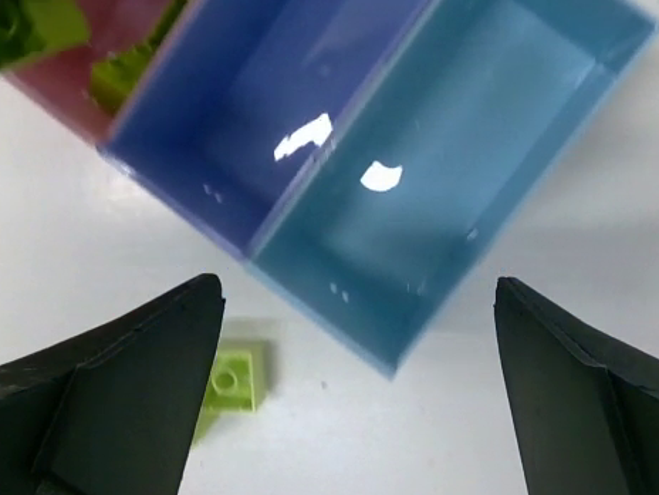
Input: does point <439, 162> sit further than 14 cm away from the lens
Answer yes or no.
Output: Yes.
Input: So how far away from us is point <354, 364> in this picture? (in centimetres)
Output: 29.7 cm.
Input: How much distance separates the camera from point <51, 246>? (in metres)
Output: 0.321 m.
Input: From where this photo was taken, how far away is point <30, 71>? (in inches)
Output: 9.6 in.
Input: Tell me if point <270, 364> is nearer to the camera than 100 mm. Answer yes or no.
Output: No.
